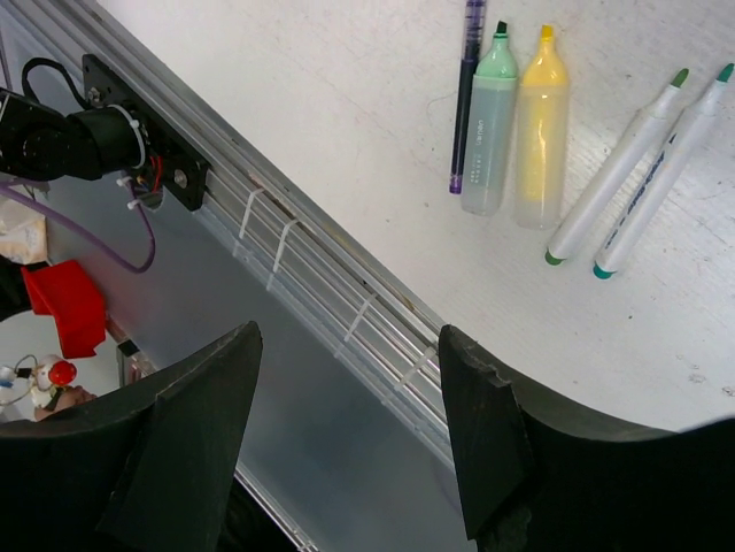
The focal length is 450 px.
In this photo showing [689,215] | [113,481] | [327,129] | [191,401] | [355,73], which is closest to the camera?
[113,481]

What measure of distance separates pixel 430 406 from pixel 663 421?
0.605ft

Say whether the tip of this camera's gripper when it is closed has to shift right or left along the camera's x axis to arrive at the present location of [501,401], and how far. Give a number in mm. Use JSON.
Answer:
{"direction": "right", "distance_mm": 32}

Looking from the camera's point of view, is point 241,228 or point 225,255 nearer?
point 241,228

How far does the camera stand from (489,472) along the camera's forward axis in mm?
91

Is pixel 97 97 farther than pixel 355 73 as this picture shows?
Yes

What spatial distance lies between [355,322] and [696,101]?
29.4cm

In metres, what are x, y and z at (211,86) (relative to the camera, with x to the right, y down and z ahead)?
(-0.135, -0.170, 0.387)

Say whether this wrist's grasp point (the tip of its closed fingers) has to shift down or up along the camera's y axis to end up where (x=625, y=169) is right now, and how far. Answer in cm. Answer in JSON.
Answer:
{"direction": "up", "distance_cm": 7.3}

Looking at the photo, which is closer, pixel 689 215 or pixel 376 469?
pixel 689 215

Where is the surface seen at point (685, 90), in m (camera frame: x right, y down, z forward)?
(0.142, -0.086, 0.199)

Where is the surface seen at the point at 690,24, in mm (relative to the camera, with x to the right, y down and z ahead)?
(138, -110, 190)

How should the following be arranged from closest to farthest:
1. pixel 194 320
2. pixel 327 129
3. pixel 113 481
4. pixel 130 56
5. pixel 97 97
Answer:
pixel 113 481 → pixel 327 129 → pixel 130 56 → pixel 97 97 → pixel 194 320

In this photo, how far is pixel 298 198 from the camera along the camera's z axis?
1.294ft

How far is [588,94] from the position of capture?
0.223 metres

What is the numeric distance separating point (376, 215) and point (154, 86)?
283 mm

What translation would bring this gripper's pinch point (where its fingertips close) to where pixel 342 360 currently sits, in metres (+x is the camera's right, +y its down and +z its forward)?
(-0.019, 0.061, 0.301)

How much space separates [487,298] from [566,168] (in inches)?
4.07

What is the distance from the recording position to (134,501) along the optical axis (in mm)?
71

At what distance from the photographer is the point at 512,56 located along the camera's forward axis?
0.235m

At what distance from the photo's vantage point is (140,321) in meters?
0.750

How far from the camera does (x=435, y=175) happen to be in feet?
0.969

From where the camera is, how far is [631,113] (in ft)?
0.709

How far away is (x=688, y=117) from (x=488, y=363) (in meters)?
0.174

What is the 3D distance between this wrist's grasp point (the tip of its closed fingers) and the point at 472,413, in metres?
0.056

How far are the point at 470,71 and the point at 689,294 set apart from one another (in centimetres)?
16.7

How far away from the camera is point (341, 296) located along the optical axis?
1.353ft
